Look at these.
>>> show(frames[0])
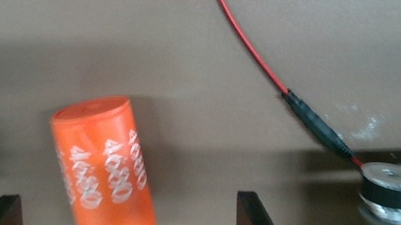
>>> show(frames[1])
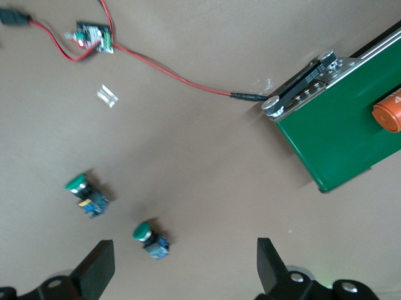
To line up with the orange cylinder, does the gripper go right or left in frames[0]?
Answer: left
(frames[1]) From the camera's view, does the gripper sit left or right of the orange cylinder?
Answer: left
